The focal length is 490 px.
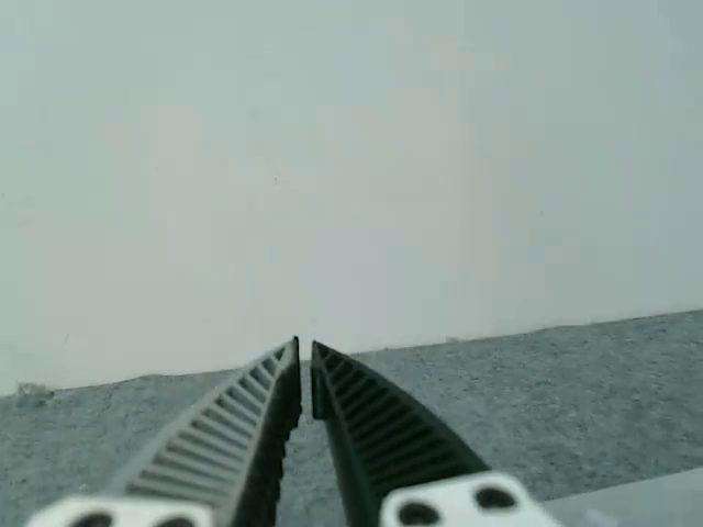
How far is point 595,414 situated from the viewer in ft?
1.28

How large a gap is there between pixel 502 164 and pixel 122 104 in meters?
0.35

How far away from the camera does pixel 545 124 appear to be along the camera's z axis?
481 millimetres

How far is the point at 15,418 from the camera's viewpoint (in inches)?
17.02

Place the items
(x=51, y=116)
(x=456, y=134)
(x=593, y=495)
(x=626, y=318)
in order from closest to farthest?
(x=593, y=495)
(x=51, y=116)
(x=456, y=134)
(x=626, y=318)

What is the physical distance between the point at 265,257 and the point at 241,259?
22mm

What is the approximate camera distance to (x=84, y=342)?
1.500 feet

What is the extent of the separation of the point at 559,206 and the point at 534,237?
0.04 metres

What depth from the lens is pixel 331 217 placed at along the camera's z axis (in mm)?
468

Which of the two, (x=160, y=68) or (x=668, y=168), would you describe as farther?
(x=668, y=168)

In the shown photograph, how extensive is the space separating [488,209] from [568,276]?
124 mm

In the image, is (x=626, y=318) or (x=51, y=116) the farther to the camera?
(x=626, y=318)

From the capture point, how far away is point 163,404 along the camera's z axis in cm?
44.3

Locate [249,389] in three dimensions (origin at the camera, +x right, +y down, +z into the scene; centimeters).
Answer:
(-2.1, 2.6, 10.4)

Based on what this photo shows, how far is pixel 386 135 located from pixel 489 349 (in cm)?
23.7

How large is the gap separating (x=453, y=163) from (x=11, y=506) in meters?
0.45

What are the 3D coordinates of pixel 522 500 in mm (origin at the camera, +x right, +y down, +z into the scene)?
(25, 34, 72)

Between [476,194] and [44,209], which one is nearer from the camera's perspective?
[44,209]

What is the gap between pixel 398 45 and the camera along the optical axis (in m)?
0.44

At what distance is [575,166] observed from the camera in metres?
0.50

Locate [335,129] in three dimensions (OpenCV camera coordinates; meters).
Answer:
(-0.013, -0.124, 0.447)

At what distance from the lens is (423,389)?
444 millimetres

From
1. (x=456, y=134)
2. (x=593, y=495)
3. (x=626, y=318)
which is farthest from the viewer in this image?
(x=626, y=318)
